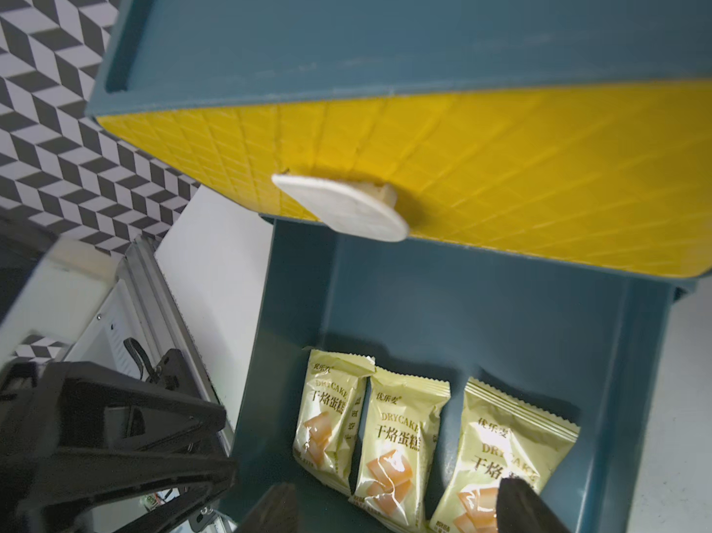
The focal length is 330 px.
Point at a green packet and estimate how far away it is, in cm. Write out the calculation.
Location: (337, 372)
Edge pixels: (299, 414), (357, 426)
Span in the image = √((357 − 299)² + (426 − 414)²) = 59 px
Real span ≈ 4.1 cm
Depth = focal length × real span ÷ span in the image = 330 × 4.1 ÷ 59 = 22.9 cm
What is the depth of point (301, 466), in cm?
23.5
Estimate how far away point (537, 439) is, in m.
0.17
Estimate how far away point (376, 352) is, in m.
0.23
